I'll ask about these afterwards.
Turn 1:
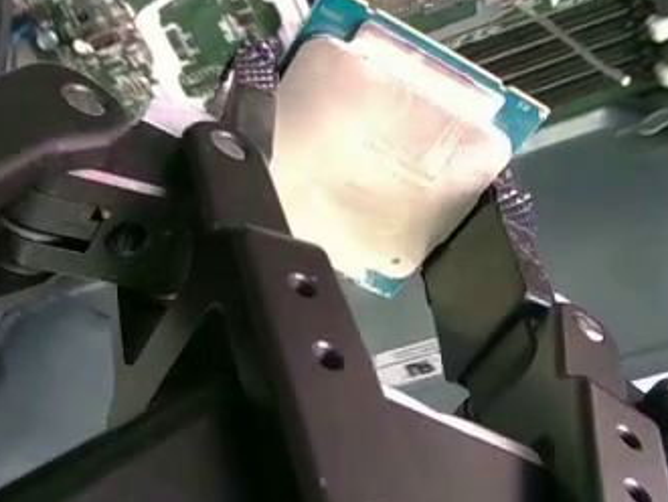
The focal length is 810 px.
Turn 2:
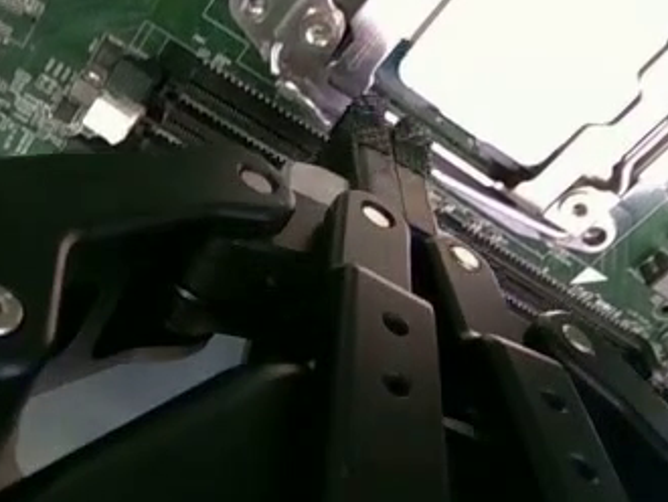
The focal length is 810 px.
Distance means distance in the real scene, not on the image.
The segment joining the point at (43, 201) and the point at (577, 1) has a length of 4.1 inches.
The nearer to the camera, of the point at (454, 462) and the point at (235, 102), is the point at (454, 462).
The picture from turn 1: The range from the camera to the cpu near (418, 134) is 5.5 inches.
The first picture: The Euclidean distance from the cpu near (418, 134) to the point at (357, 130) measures 0.4 inches.
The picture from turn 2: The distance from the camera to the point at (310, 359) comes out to 3.6 inches.
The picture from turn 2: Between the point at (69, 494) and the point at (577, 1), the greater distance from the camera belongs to the point at (577, 1).
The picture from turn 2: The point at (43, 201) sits 3.4 inches from the camera.
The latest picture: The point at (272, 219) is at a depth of 4.3 inches.
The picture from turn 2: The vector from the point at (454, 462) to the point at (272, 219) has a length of 1.6 inches.
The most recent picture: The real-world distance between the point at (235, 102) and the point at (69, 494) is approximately 4.5 inches.
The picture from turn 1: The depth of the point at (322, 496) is 2.5 inches.
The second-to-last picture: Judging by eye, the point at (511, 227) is 5.6 inches from the camera.
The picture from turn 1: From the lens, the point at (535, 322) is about 5.0 inches away.
